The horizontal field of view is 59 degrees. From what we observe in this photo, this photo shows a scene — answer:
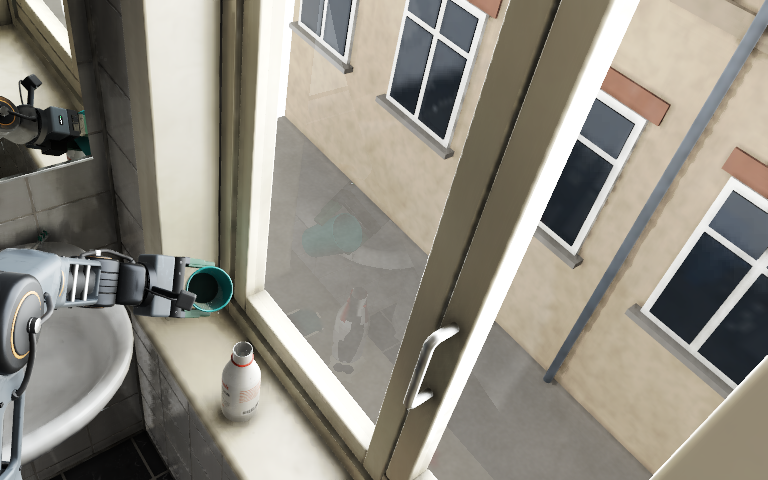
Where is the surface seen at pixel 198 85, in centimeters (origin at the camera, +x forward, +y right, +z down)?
(102.4, -28.2, -23.5)

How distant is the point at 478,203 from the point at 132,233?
0.908 metres

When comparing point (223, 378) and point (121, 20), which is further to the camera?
point (223, 378)

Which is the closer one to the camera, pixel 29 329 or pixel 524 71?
pixel 524 71

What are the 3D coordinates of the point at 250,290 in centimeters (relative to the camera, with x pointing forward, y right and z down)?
(130.6, -25.9, 9.8)

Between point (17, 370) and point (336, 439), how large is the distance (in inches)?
25.21

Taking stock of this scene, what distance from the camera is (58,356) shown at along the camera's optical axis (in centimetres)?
124.7

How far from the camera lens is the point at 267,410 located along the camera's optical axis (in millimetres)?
1241

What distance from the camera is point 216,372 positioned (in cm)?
127.9

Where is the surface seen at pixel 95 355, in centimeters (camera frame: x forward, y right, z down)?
(123.2, -52.8, 21.1)

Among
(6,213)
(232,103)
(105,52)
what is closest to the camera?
(232,103)

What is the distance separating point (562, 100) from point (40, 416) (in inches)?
40.83

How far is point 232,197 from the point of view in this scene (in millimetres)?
1174

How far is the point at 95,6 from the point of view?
1.077 m

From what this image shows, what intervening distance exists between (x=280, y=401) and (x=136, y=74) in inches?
24.82

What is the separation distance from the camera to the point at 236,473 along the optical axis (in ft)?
3.789

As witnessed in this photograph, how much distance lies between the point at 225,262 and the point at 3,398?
0.676 m

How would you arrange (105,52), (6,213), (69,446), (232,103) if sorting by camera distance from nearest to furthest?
(232,103) < (105,52) < (6,213) < (69,446)

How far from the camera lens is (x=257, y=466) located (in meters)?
1.161

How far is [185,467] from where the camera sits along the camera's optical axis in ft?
5.738

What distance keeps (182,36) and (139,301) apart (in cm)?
39.1

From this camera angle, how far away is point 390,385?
978 millimetres

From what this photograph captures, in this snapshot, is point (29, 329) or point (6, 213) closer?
point (29, 329)
